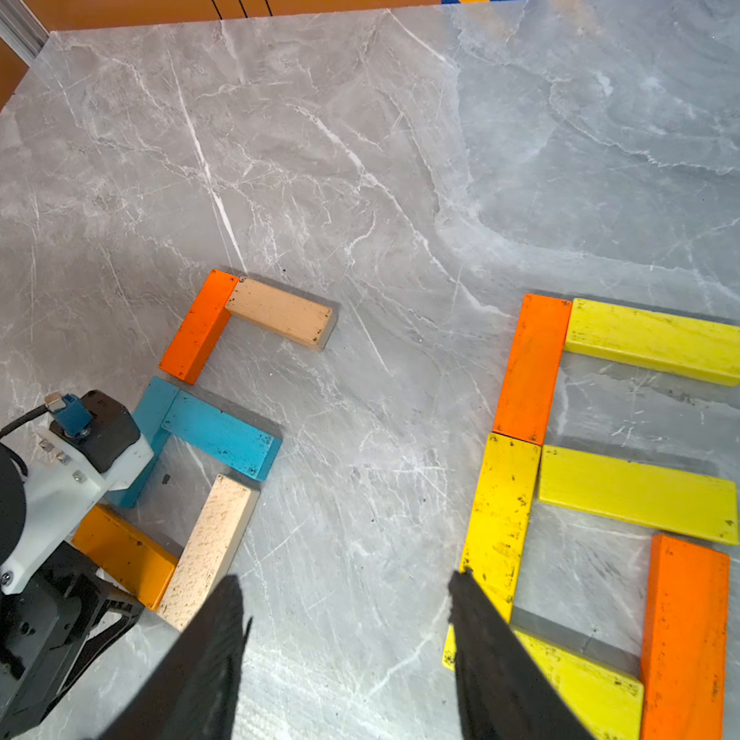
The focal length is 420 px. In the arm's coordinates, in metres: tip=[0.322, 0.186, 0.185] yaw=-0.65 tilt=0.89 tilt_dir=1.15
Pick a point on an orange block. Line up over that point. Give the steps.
Orange block: pixel (197, 327)
Spot straight below the gripper: (426, 568)
Error right in the image ≈ -0.171 m
Error up in the image ≈ 0.160 m
Image right, in the arm's axes = (cos(yaw), sin(yaw)) = (cos(-0.65), sin(-0.65)) = (0.796, -0.605)
Image up, in the arm's axes = (-sin(yaw), cos(yaw)) = (0.605, 0.796)
Move = error right × image right + error up × image up = -0.171 × (0.796, -0.605) + 0.160 × (0.605, 0.796) = (-0.039, 0.231) m
New position = tip + move = (0.322, 0.186) + (-0.039, 0.231) = (0.283, 0.417) m
Distance to move = √((-0.039)² + 0.231²) = 0.234 m
Lined up before the move (within 0.02 m)? 0.234 ≥ 0.02, so no
